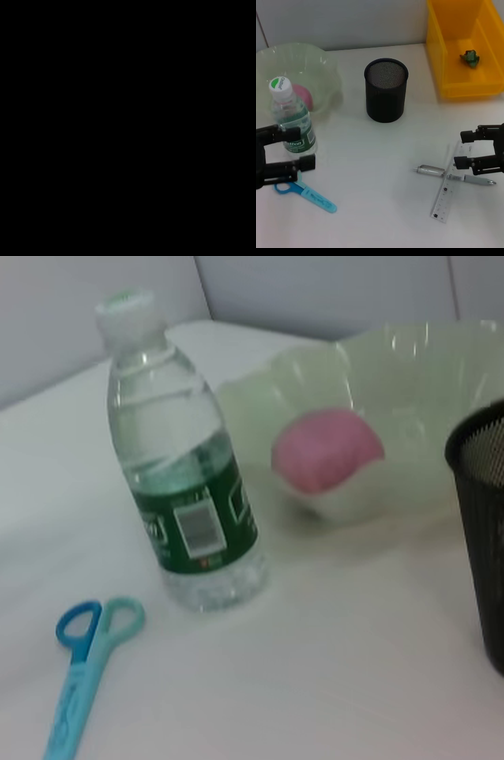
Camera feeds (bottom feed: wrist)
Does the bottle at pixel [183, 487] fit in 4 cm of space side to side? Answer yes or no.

No.

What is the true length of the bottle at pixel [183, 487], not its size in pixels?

17.6 cm.

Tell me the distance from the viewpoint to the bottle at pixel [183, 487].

41.6 cm.

